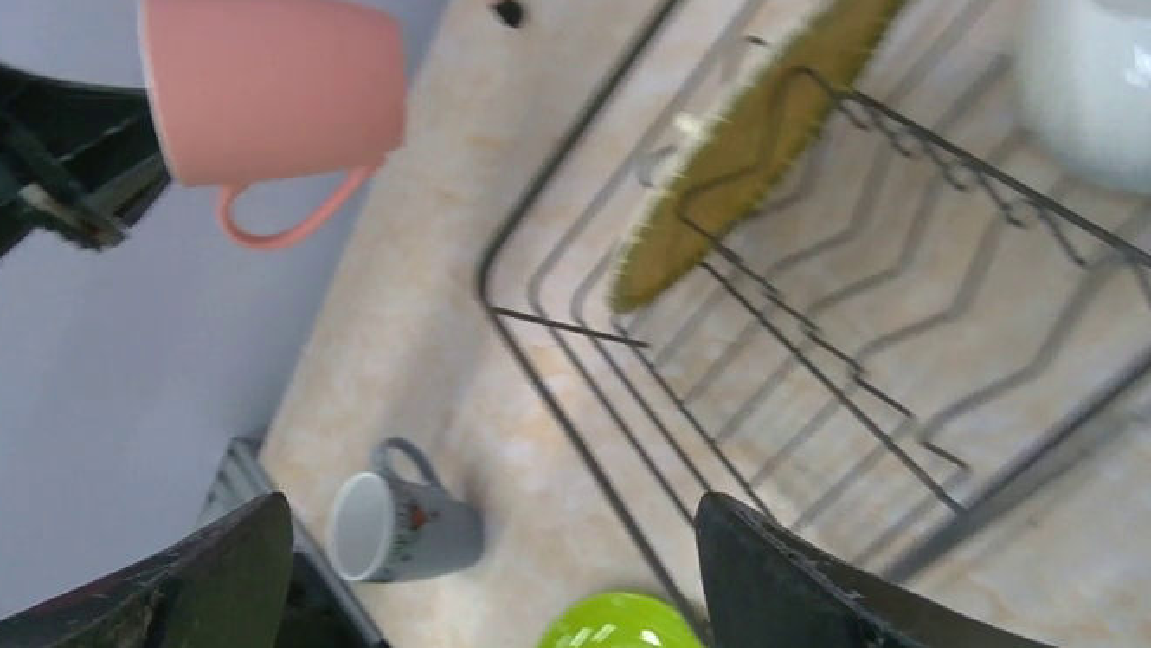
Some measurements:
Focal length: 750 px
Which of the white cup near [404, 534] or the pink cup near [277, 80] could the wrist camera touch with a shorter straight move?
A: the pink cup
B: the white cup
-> A
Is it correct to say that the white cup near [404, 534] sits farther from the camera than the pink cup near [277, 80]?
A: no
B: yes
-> B
